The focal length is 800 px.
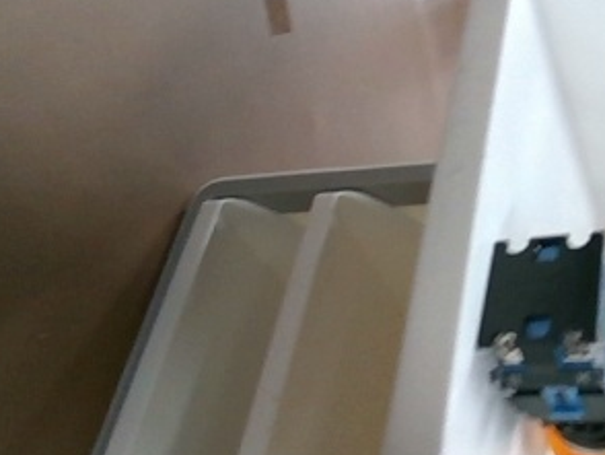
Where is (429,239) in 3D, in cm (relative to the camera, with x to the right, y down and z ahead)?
(2.9, 0.3, 17.8)

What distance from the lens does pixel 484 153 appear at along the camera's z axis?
0.184 meters

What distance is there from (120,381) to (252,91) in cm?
20.1

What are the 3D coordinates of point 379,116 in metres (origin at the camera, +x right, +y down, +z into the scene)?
(0.068, -0.096, 0.690)

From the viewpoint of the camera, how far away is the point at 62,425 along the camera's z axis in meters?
0.358

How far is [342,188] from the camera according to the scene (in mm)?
398

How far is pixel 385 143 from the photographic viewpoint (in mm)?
702

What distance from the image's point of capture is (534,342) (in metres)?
0.193

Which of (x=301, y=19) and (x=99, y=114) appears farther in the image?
(x=301, y=19)

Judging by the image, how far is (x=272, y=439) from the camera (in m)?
0.337

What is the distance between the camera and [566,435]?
237mm

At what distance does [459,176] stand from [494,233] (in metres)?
0.033

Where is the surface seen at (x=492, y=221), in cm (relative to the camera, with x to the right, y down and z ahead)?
(5.1, -0.2, 20.9)

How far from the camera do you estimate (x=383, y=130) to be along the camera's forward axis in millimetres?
699

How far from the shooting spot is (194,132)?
1.479ft

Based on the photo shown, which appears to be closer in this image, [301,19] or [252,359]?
[252,359]

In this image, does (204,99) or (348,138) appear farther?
(348,138)

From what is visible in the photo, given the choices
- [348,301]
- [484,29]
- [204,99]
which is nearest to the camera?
[484,29]

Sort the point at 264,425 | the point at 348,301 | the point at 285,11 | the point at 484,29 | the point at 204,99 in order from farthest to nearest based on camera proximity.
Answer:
the point at 285,11, the point at 204,99, the point at 348,301, the point at 264,425, the point at 484,29

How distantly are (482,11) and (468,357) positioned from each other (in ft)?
0.310

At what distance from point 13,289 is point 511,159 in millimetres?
208

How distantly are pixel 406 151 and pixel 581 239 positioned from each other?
429 mm

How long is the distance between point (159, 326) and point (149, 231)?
4.8cm
